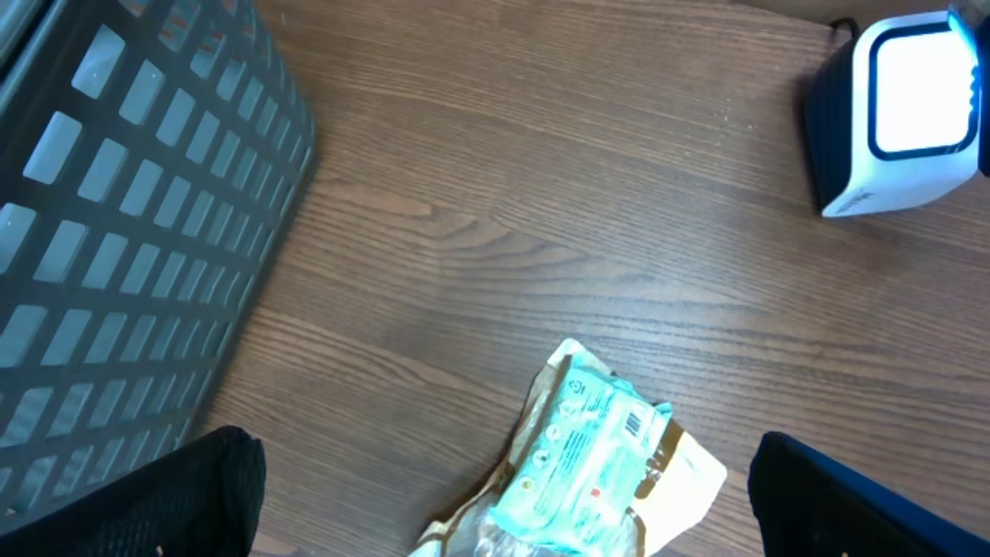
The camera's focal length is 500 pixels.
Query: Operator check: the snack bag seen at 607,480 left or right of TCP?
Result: right
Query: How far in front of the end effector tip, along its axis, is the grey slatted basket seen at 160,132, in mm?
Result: 163 mm
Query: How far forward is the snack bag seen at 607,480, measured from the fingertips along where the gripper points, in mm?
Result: 171 mm
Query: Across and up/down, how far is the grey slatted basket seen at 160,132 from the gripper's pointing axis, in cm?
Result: left 15.4 cm / up 3.3 cm
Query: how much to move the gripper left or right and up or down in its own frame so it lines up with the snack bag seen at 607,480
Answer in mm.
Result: right 73 mm / down 194 mm
